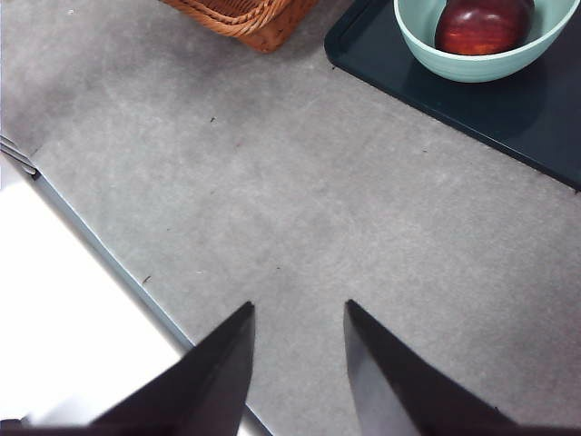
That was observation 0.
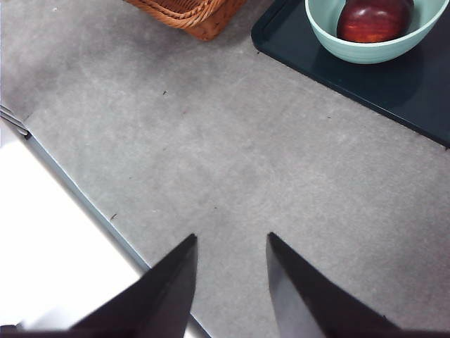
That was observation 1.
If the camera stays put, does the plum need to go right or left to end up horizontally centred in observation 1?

left

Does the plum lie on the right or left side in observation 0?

right

